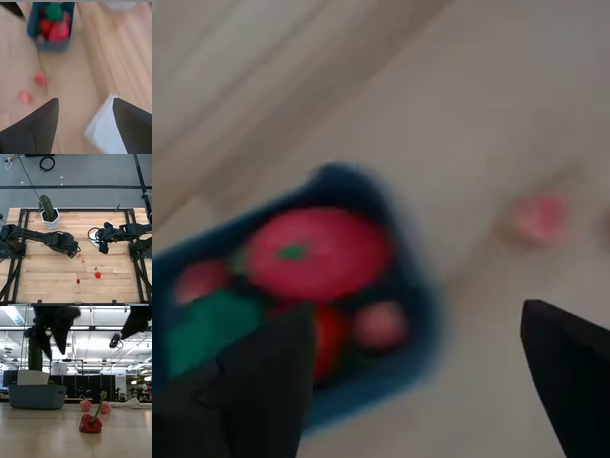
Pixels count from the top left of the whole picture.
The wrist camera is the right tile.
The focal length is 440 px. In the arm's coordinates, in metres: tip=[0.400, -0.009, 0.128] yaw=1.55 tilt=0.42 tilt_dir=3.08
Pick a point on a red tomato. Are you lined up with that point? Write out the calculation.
Red tomato: at (316, 251)
Going straight down, the gripper lands at: (398, 300)
Error right in the image ≈ -0.037 m
Error up in the image ≈ 0.023 m
Image right, in the arm's axes = (cos(yaw), sin(yaw)) = (cos(1.55), sin(1.55)) = (0.021, 1.000)
Image up, in the arm's axes = (-sin(yaw), cos(yaw)) = (-1.000, 0.021)
Move = error right * image right + error up * image up = -0.037 * (0.021, 1.000) + 0.023 * (-1.000, 0.021) = (-0.024, -0.037) m
Goal = tip + move = (0.400, -0.009) + (-0.024, -0.037) = (0.376, -0.046) m
Length of the move = sqrt((-0.024)^2 + (-0.037)^2) = 0.044 m
Lined up (within 0.02 m)? 0.044 >= 0.02, so no
